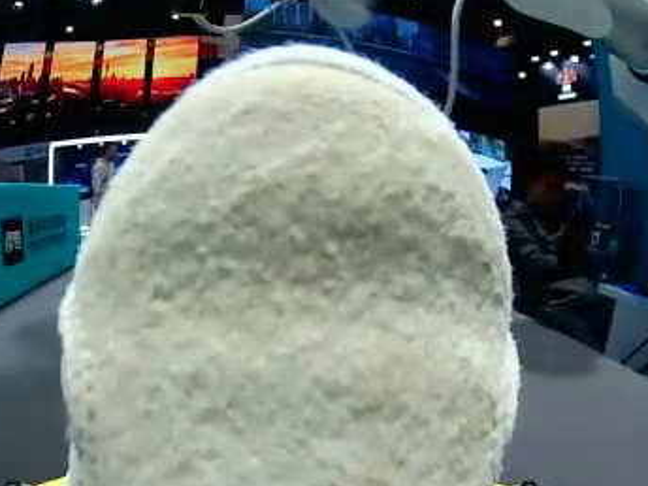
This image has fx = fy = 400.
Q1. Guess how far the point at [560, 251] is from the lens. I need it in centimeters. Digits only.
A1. 145

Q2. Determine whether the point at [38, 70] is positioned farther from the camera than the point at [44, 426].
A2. Yes.

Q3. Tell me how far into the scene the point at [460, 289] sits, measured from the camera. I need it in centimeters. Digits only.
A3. 5

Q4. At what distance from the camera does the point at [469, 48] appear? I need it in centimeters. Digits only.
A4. 338

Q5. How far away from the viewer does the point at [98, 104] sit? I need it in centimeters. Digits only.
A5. 413

